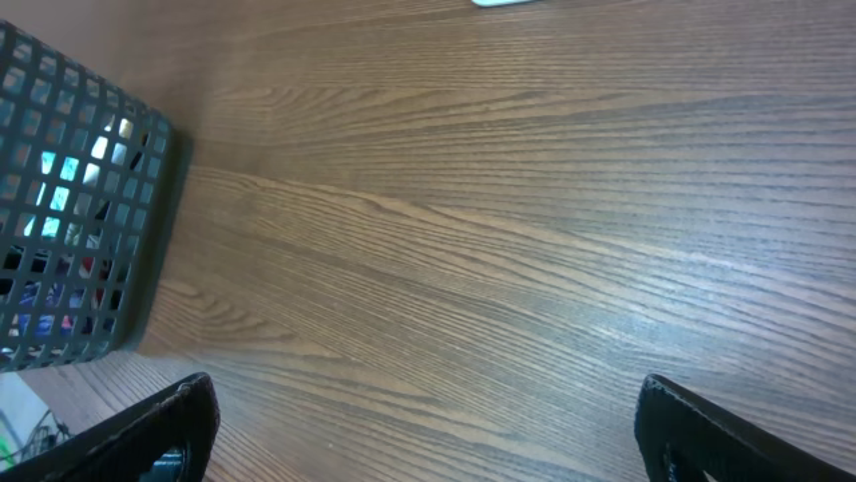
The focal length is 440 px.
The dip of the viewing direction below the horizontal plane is 58 deg.
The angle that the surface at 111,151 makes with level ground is 86 deg.
